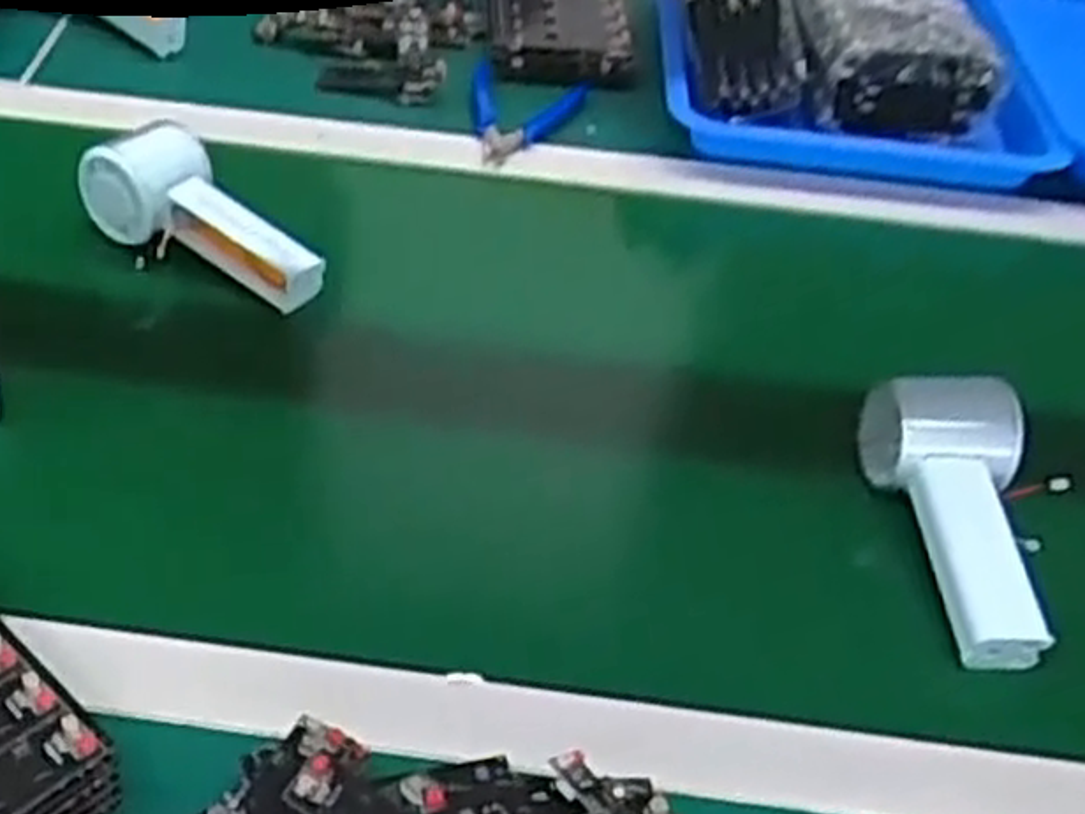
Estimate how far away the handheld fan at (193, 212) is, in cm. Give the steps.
Edges: (107, 141), (286, 314)
Actual size parallel to the image plane ≈ 14.1 cm
Size in the image = sqrt((286 - 107)^2 + (314 - 141)^2) = 249 px
Focal length ≈ 1280 px
Depth = focal length * actual size / size in the image = 1280 * 14.1 / 249 = 72.5 cm
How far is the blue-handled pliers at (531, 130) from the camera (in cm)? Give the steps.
Edges: (470, 93), (588, 93)
Actual size parallel to the image plane ≈ 8.0 cm
Size in the image = 588 - 470 = 118 px
Depth = focal length * actual size / size in the image = 1280 * 8.0 / 118 = 86.8 cm
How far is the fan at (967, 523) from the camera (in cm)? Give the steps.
Edges: (932, 377), (973, 670)
Actual size parallel to the image plane ≈ 13.6 cm
Size in the image = sqrt((973 - 932)^2 + (670 - 377)^2) = 296 px
Depth = focal length * actual size / size in the image = 1280 * 13.6 / 296 = 58.8 cm
